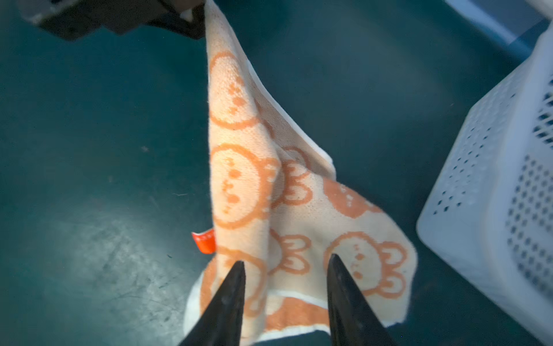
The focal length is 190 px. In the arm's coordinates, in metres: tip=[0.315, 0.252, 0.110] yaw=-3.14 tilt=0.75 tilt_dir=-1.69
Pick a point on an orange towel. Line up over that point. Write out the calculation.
Orange towel: pixel (289, 216)
Where the gripper would land: (267, 259)
Gap right in the image ~ 0.017 m
Gap up in the image ~ 0.027 m
Image right, in the arm's axes = (cos(yaw), sin(yaw)) = (cos(-3.14), sin(-3.14)) = (-1.000, -0.002)
Image up, in the arm's axes = (-sin(yaw), cos(yaw)) = (0.002, -1.000)
Move = gap right * image right + gap up * image up = 0.017 * (-1.000, -0.002) + 0.027 * (0.002, -1.000) = (-0.017, -0.027) m
Goal = tip + move = (0.315, 0.252) + (-0.017, -0.027) = (0.298, 0.225) m
Length of the move = sqrt((-0.017)**2 + (-0.027)**2) = 0.032 m
Lined up to begin with (within 0.02 m)? 0.032 >= 0.02, so no
